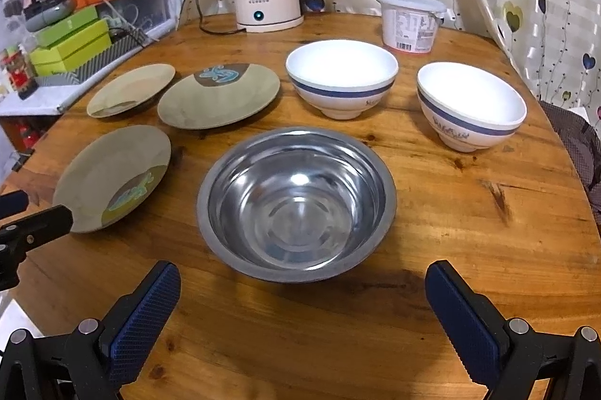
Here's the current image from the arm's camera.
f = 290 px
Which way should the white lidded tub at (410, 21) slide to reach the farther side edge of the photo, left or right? left
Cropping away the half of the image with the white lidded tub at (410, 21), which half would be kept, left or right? left
